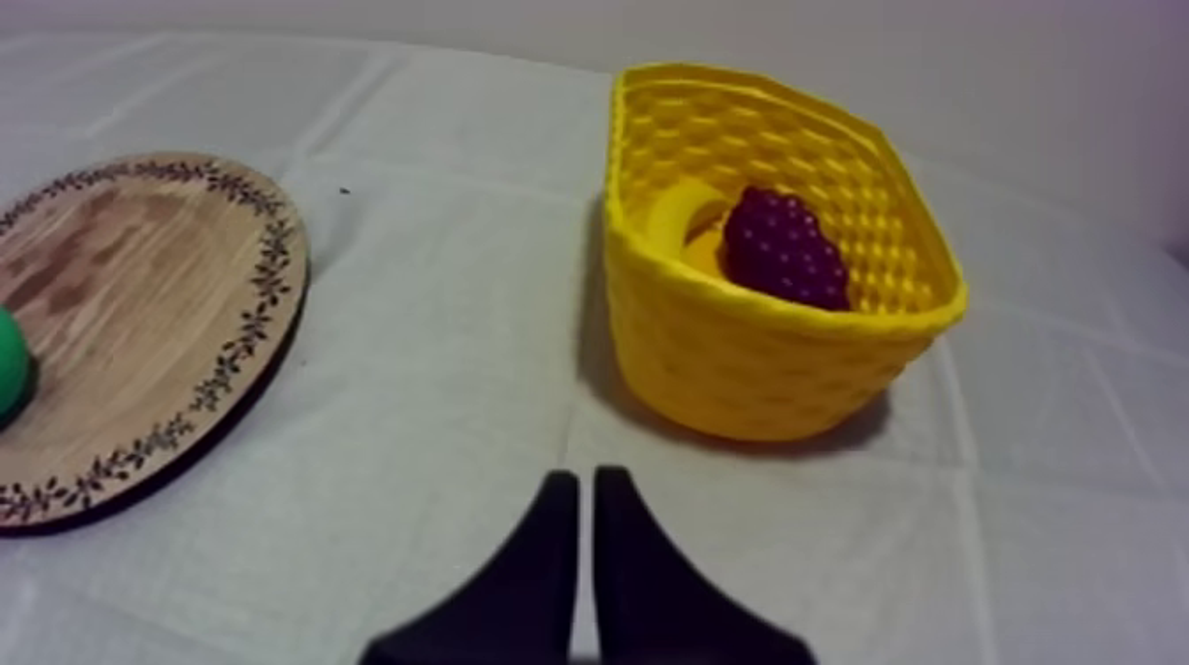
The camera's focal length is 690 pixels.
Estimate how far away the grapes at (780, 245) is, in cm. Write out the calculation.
Physical size ~ 7.6 cm
Edges: (722, 231), (842, 261)
Size in the image = sqrt((842 - 722)**2 + (261 - 231)**2) = 124 px
Distance = focal length * physical size / size in the image = 690 * 7.6 / 124 = 42.3 cm
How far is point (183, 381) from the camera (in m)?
0.293
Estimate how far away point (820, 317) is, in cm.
25.6
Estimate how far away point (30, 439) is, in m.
0.250
